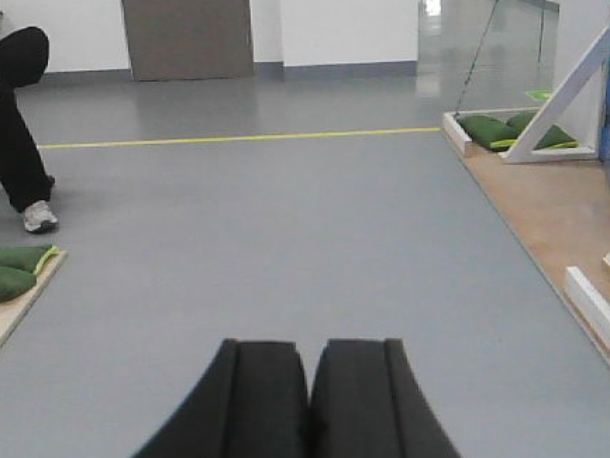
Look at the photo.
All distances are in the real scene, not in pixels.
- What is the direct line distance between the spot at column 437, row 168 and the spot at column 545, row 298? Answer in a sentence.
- The real-world distance between the spot at column 437, row 168 and the spot at column 545, row 298 is approximately 1.17m.
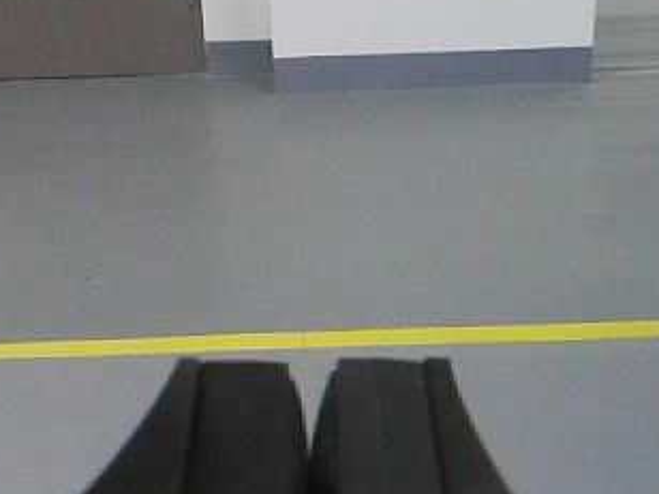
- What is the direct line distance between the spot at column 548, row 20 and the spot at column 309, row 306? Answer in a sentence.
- The real-world distance between the spot at column 548, row 20 and the spot at column 309, row 306 is approximately 1.49m.
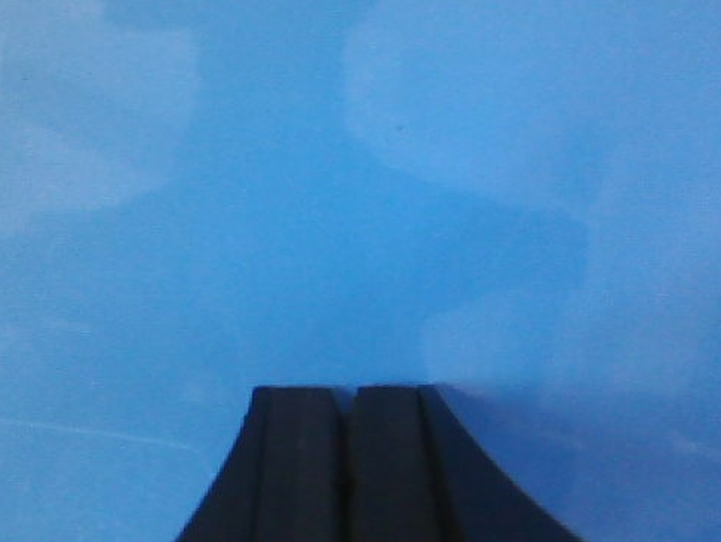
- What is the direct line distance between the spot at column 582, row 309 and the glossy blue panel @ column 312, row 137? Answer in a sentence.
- The real-world distance between the spot at column 582, row 309 and the glossy blue panel @ column 312, row 137 is approximately 0.05m.
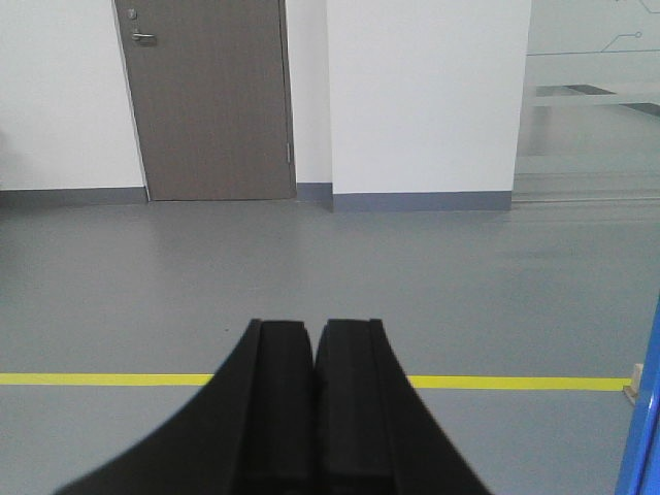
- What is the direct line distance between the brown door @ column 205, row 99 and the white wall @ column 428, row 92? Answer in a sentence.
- The real-world distance between the brown door @ column 205, row 99 and the white wall @ column 428, row 92 is approximately 1.23m.
